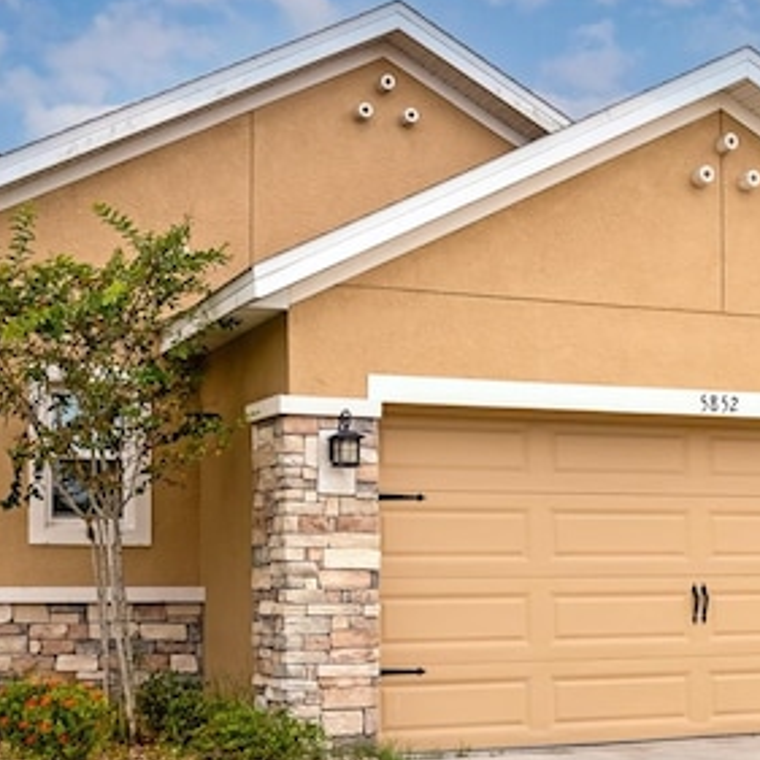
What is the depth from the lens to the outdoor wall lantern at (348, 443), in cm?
950.0
